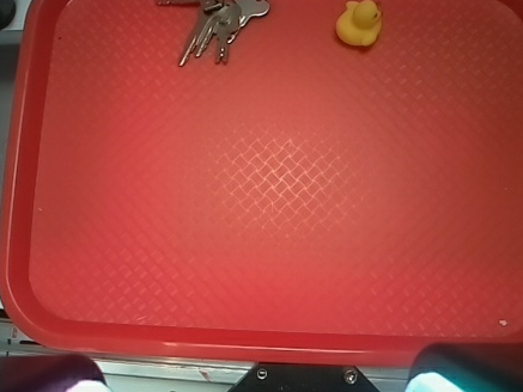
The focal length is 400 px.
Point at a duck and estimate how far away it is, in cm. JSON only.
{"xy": [358, 24], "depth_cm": 28.0}
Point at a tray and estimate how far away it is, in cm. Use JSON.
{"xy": [314, 200], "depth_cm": 28.8}
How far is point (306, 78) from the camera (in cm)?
29.7
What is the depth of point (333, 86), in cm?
29.5
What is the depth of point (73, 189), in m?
0.296
